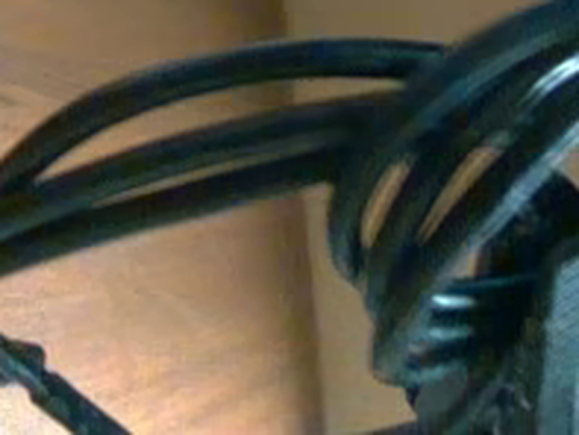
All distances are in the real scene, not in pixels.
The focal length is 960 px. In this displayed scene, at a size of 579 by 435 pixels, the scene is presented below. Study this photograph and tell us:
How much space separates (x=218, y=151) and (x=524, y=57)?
0.04m

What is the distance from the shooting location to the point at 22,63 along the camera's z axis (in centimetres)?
62.2

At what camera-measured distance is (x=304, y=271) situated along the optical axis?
3.056 feet

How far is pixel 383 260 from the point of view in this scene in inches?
5.22

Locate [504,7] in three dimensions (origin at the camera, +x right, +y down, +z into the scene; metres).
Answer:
(0.195, -0.191, 0.842)

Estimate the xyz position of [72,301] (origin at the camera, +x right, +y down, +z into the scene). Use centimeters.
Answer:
(-14.1, 5.3, 65.2)

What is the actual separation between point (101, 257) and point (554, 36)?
58.7 cm

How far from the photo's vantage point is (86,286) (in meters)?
0.67

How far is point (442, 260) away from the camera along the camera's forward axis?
0.13 metres

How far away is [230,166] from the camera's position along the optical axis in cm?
12.7

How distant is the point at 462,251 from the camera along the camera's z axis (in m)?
0.13

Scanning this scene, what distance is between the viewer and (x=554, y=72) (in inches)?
4.68

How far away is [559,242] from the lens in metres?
0.16

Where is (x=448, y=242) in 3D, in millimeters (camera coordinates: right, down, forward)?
(21, 3, 128)
